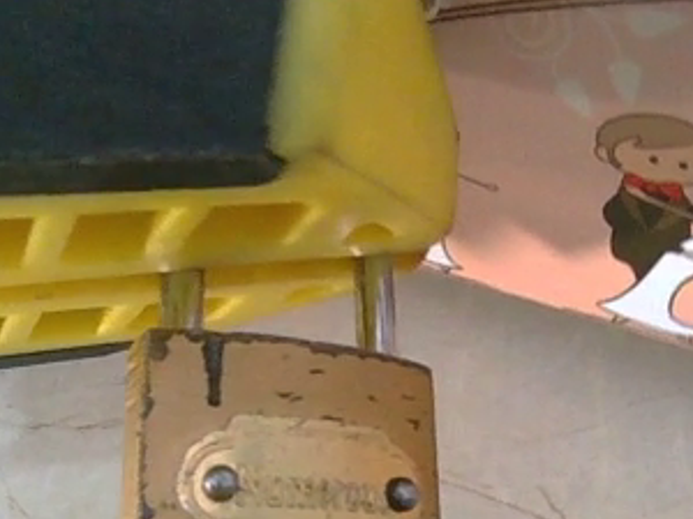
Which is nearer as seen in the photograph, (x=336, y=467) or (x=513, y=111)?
(x=336, y=467)

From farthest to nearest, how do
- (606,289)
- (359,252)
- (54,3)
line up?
(606,289), (359,252), (54,3)

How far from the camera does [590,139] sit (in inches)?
3.64

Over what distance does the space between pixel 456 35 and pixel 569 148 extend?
0.016 metres

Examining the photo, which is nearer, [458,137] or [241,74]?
[241,74]

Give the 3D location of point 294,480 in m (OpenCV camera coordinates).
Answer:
(-0.004, 0.018, 0.071)

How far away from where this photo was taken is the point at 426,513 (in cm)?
7.5

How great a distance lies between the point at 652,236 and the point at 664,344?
0.191 feet

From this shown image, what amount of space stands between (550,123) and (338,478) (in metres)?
0.043

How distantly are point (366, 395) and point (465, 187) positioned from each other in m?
0.037

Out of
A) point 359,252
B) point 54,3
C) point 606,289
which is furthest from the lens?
point 606,289

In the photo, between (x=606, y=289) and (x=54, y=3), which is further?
(x=606, y=289)

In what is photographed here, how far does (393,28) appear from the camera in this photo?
0.075 m

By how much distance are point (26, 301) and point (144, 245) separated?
12 mm

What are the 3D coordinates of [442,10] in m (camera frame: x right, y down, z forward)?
(0.009, -0.023, 0.089)

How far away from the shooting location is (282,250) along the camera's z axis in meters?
0.077

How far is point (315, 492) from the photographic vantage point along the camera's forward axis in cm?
7.1

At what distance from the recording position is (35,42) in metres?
0.055

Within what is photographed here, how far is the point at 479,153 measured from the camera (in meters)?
0.101

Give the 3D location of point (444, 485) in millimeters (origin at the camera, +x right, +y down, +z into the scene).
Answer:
(15, 35, 138)

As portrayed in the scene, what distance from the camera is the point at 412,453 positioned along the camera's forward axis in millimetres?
77

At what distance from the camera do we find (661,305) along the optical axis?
0.106 m
